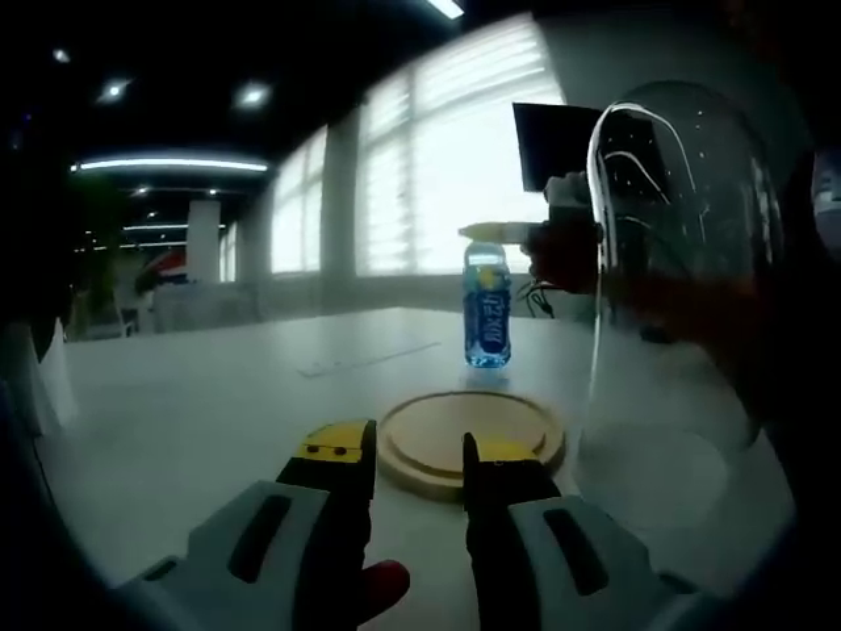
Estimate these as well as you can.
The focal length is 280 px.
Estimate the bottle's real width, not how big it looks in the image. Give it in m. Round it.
0.06
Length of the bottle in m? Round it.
0.18
